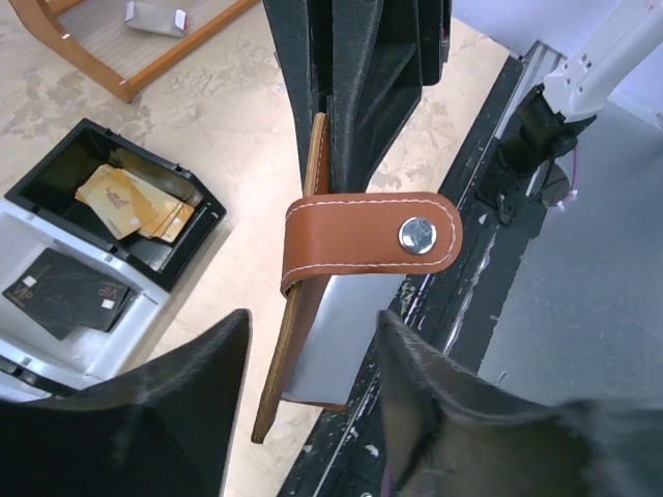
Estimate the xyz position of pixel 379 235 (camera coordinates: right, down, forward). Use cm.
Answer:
(1.1, -0.4, 10.3)

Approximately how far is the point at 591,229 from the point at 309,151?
0.637m

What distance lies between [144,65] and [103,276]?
1.065 feet

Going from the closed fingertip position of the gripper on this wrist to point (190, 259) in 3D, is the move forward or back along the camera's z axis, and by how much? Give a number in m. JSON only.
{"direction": "forward", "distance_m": 0.313}

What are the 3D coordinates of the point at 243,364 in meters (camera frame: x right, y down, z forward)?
(-0.027, 0.033, 0.119)

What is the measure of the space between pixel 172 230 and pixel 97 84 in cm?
25.5

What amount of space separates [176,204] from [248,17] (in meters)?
0.364

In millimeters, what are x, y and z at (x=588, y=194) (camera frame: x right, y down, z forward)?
(410, -94, 648)

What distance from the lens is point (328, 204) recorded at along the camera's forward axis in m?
0.106

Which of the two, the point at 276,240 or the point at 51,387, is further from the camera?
the point at 276,240

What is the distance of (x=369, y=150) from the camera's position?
16.1 cm

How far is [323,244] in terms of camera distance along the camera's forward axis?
10.5 centimetres

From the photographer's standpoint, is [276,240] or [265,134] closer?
[276,240]

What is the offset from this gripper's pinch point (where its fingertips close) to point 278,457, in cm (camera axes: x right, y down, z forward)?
(-5.5, 19.8, 28.7)

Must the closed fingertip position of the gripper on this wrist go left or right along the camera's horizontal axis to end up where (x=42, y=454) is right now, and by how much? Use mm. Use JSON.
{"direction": "left", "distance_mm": 22}

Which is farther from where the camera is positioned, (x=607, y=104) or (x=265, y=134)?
(x=607, y=104)

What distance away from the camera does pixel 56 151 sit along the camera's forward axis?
1.400ft

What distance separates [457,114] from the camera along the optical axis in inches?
26.14

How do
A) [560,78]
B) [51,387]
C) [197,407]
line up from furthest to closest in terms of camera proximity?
[560,78]
[51,387]
[197,407]

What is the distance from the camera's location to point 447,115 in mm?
659

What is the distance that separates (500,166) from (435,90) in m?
0.172

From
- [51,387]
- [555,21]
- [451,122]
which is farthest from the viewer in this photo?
[555,21]

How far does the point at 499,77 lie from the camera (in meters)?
0.718

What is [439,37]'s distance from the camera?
0.516 ft

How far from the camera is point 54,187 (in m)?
0.445

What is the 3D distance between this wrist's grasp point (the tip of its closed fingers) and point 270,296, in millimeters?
356

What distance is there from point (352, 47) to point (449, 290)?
1.494 feet
